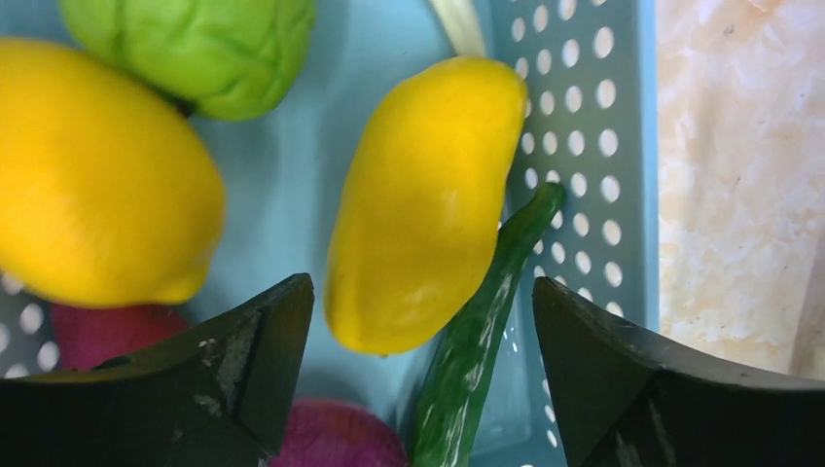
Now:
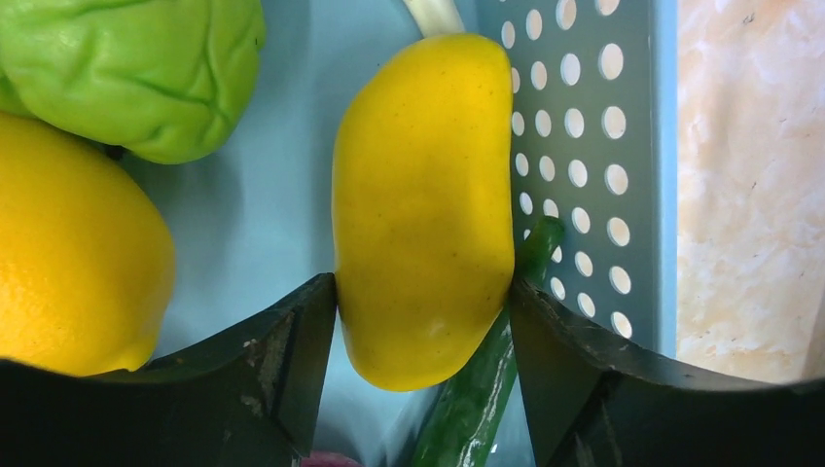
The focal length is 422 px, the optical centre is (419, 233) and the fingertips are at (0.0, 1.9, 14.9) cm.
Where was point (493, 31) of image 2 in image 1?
[505, 28]
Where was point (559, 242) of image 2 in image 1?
[560, 205]
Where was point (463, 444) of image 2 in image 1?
[465, 399]
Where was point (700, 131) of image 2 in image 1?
[688, 128]
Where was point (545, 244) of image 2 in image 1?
[549, 205]
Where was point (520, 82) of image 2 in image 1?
[528, 69]
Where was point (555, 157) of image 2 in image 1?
[557, 132]
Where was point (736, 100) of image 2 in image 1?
[720, 102]
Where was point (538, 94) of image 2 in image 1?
[543, 78]
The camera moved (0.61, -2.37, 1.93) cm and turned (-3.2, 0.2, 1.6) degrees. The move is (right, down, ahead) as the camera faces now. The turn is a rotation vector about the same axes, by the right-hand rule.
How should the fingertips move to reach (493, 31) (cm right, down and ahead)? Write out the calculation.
In image 1: (505, 28)
Lens distortion: small
With the camera's turn undone = (505, 28) rotated by (3.2, -0.2, -1.6) degrees = (500, -4)
Parallax in y = -4 − 31 = -35 px
Pixels from centre = -4 − 233 = -237 px
Depth = (focal length × move down − pixels from centre × move ahead) / parallax = (422 × (-2.37) − (-237) × 1.93) / (-35) = (-1000.14 − (-457.41)) / (-35) = -542.73 / (-35) = 15.5 cm
Right of the camera = (x − centre x) × depth / focal length = (493 − 419) × 15.5 / 422 = 2.7 cm
Down from the camera = (y − centre y) × depth / focal length = (31 − 233) × 15.5 / 422 = -7.4 cm
From the fingertips = (right, down, depth) − fingertips = (2.7, -7.4, 15.5) − (0.0, 1.9, 14.9) = (2.7, -9.3, 0.6) cm
Between the fingers? no
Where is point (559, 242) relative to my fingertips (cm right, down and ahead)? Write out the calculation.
In image 1: (560, 205)
Lens distortion: small
With the camera's turn undone = (560, 205) rotated by (3.2, -0.2, -1.6) degrees = (558, 177)
Parallax in y = 177 − 242 = -65 px
Pixels from centre = 177 − 233 = -56 px
Depth = (focal length × move down − pixels from centre × move ahead) / parallax = (422 × (-2.37) − (-56) × 1.93) / (-65) = (-1000.14 − (-108.08)) / (-65) = -892.06 / (-65) = 13.7 cm
Right of the camera = (x − centre x) × depth / focal length = (559 − 419) × 13.7 / 422 = 4.5 cm
Down from the camera = (y − centre y) × depth / focal length = (242 − 233) × 13.7 / 422 = 0.3 cm
From the fingertips = (right, down, depth) − fingertips = (4.5, 0.3, 13.7) − (0.0, 1.9, 14.9) = (4.5, -1.6, -1.2) cm
Between the fingers? no
